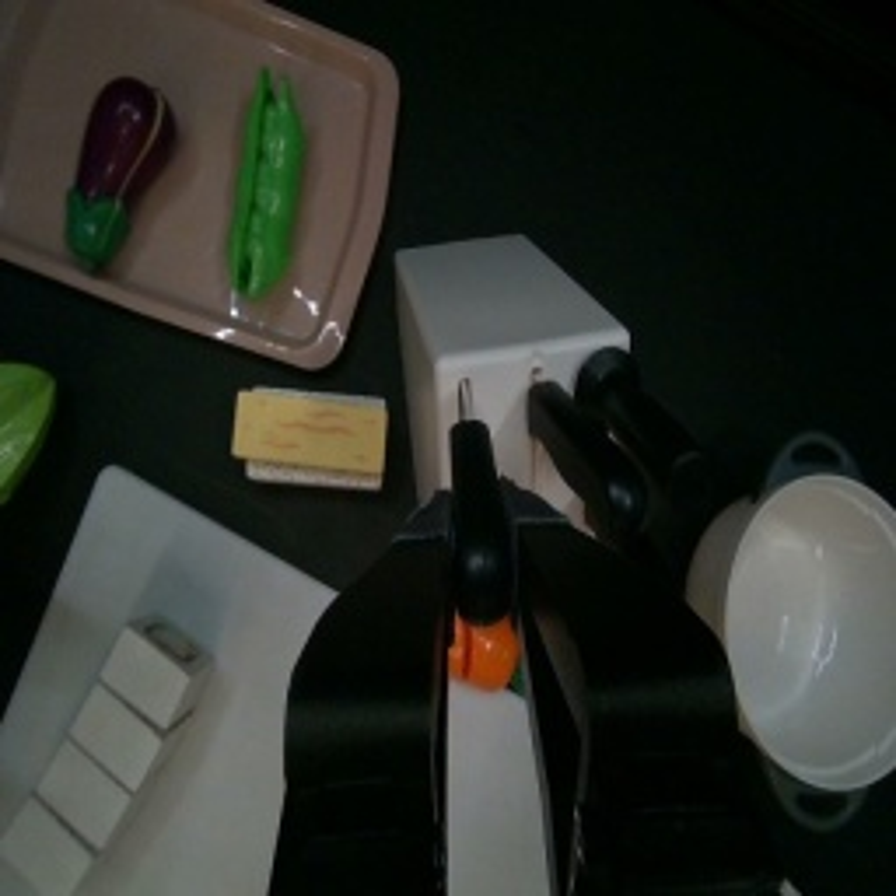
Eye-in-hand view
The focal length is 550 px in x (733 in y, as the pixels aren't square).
The yellow block at (271, 428): how long in centimeters? Just the number.
Answer:
7.7
Quick one: depth of the eggplant at (131, 127) in centimeters? Just the number.
Answer:
28.0
Tell me how wide the pea pod at (260, 246) is. Answer in centimeters. Just the number.
Answer:
3.0
What is the depth value of the yellow block at (271, 428) in centimeters? Just the number.
Answer:
28.1
